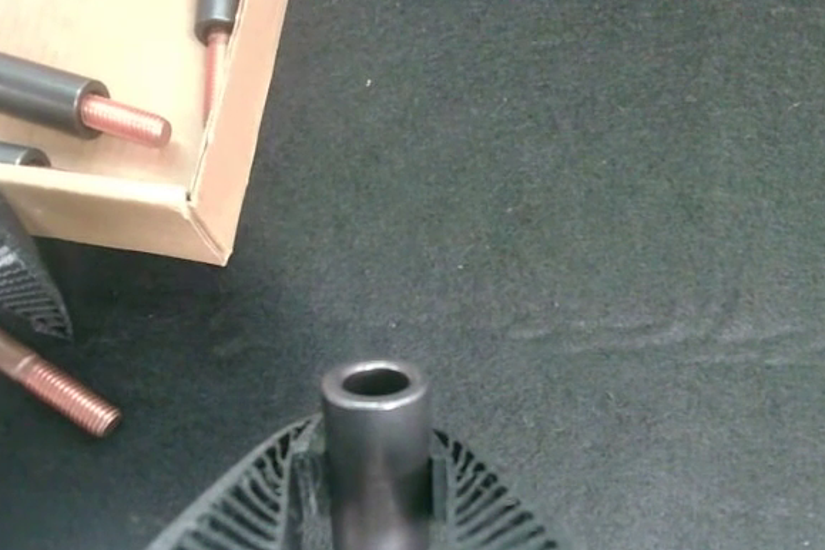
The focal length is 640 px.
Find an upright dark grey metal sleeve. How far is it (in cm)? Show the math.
Pixel: (375, 482)
Edges: (325, 472), (432, 466)
Apparent size = √((432 − 325)² + (472 − 466)²) = 107 px
True size ≈ 2.0 cm
Distance = focal length × true size ÷ apparent size = 640 × 2.0 ÷ 107 = 12.0 cm
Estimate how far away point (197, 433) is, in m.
0.193
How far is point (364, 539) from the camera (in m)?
0.119
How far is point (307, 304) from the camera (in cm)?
20.2
